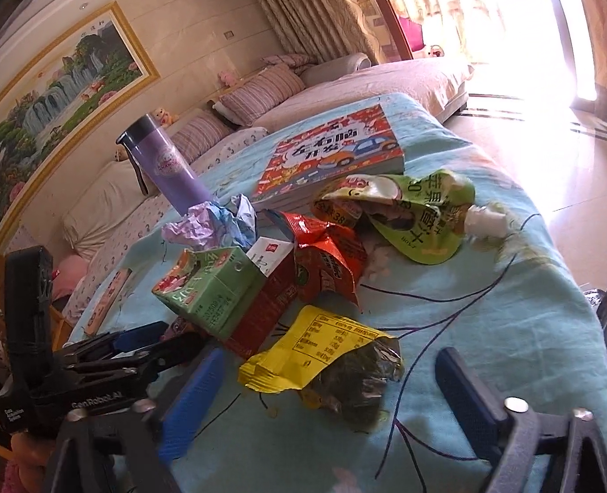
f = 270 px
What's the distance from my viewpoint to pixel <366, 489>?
3.3 inches
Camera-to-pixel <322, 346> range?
4.0 inches
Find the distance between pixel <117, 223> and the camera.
68.0 inches
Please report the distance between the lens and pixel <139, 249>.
18.6 inches
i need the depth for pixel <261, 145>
22.6 inches
